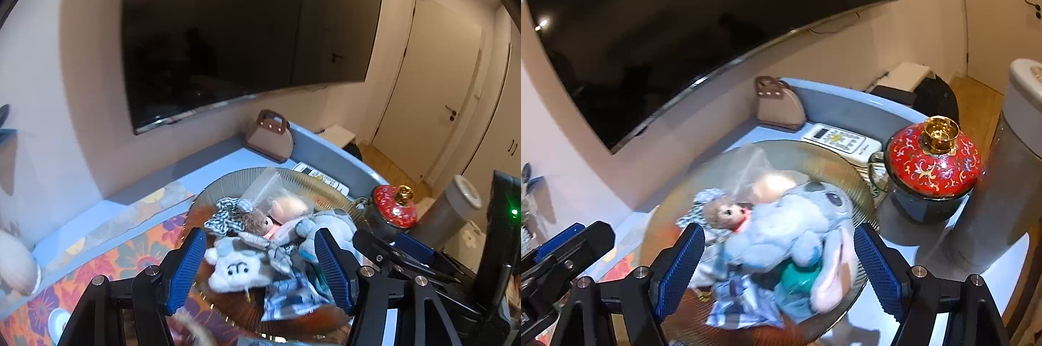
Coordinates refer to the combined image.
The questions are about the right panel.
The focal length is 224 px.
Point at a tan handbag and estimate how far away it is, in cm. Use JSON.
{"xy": [777, 106], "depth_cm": 41.9}
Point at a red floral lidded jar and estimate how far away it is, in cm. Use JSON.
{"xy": [934, 159], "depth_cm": 16.8}
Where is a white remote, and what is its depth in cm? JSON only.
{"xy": [843, 139], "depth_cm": 34.3}
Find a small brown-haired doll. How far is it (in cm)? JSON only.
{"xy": [723, 212], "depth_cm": 25.7}
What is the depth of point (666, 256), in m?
0.082
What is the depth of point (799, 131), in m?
0.425
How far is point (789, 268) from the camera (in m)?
0.189
